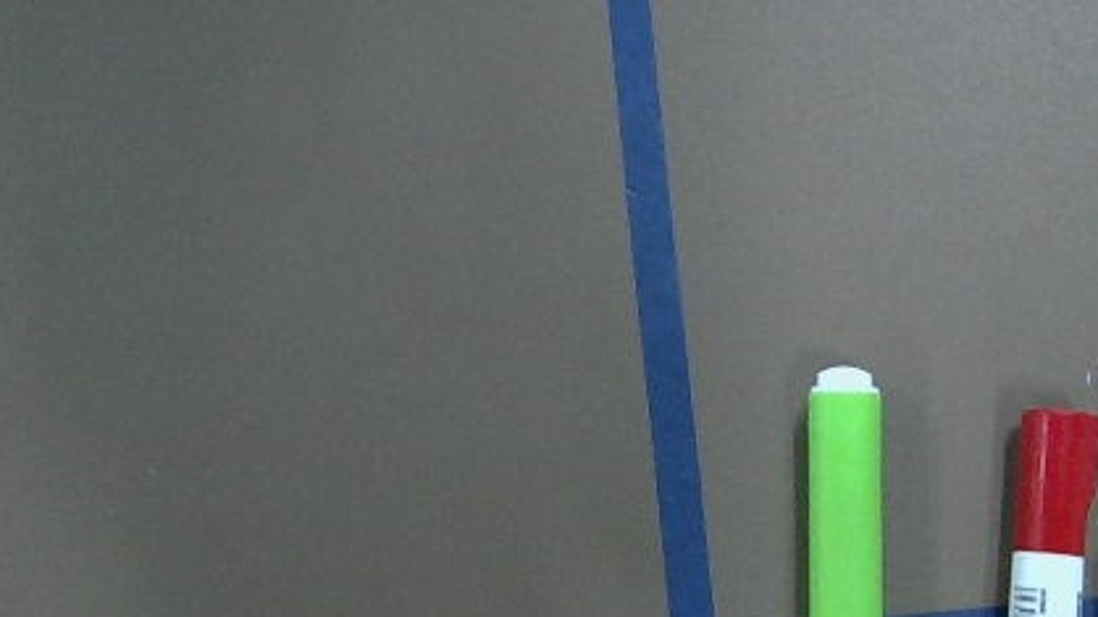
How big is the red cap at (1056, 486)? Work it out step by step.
Physical size ≈ 3.1 cm
Edges: (1051, 553), (1063, 409)
Size in the image = √((1063 - 1051)² + (553 - 409)²) = 144 px
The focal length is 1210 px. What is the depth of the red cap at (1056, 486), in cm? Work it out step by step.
Depth = focal length × physical size / size in the image = 1210 × 3.1 / 144 = 26.0 cm
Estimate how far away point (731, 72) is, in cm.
28.6
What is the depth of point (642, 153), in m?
0.28
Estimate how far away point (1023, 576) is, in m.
0.26
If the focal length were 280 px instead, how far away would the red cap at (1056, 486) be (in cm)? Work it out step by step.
Depth = focal length × physical size / size in the image = 280 × 3.1 / 144 = 6.0 cm
